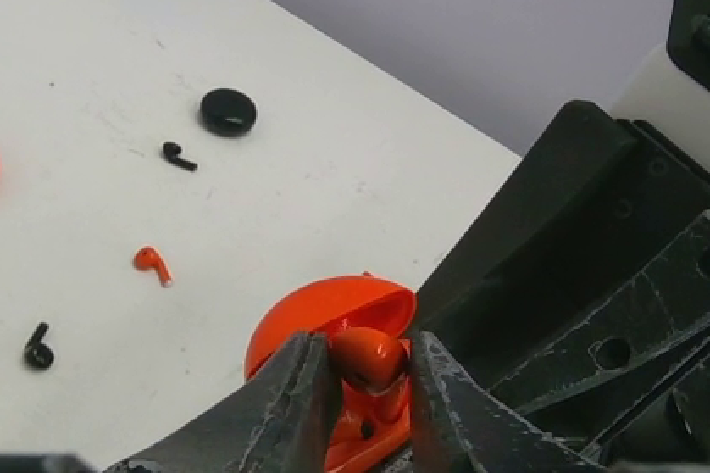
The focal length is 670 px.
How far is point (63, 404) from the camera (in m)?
0.389
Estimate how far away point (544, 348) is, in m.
0.173
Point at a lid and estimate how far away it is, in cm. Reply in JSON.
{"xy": [327, 306], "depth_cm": 15.8}
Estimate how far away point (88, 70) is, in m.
0.571
